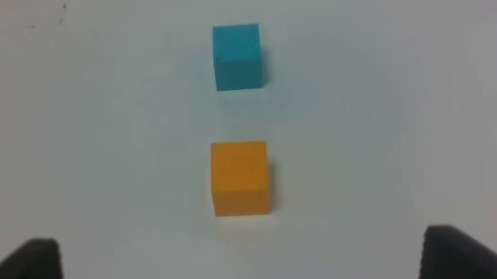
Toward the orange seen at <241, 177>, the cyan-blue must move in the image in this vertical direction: down.
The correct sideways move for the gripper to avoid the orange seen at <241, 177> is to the left.
